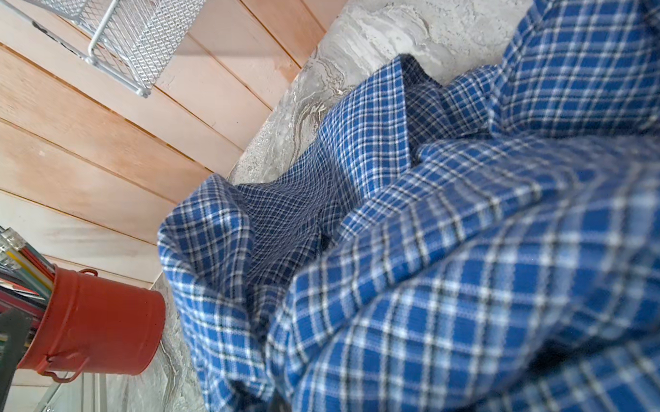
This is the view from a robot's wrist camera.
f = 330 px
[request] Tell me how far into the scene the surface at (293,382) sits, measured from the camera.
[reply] 7.3 cm.
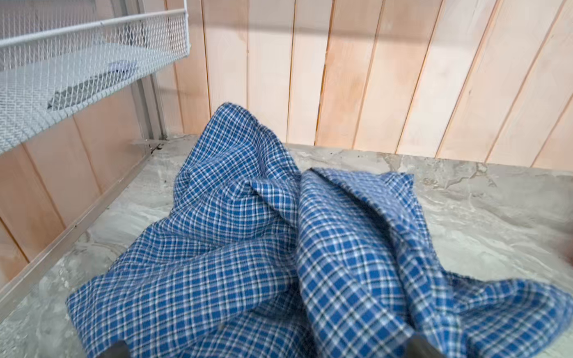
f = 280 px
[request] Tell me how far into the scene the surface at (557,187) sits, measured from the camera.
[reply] 40.1 cm.
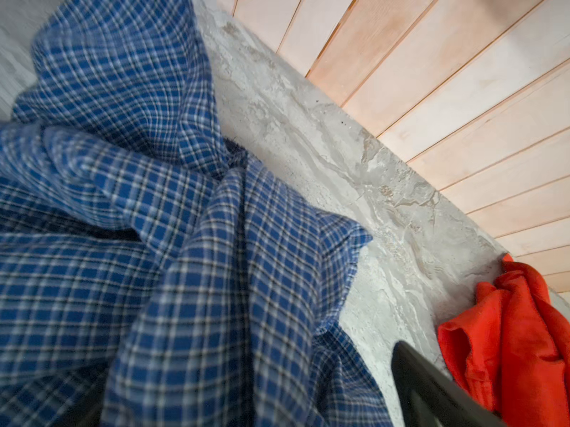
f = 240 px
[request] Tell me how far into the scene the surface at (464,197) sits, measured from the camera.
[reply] 40.3 cm.
